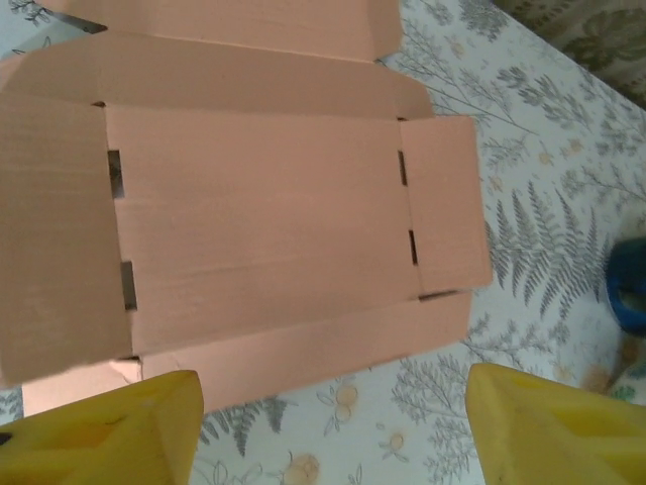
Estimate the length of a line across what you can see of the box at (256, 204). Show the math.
Real size ≈ 21.9 cm
Edge pixels: (7, 204), (480, 204)
Size in the image = 480 - 7 = 473 px
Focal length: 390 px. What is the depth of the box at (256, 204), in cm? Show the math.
Depth = focal length × real size / size in the image = 390 × 21.9 / 473 = 18.1 cm
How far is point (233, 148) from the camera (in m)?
0.179
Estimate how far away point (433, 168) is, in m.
0.224
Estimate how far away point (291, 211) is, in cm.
18.9
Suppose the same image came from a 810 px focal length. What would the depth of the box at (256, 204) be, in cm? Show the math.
Depth = focal length × real size / size in the image = 810 × 21.9 / 473 = 37.5 cm
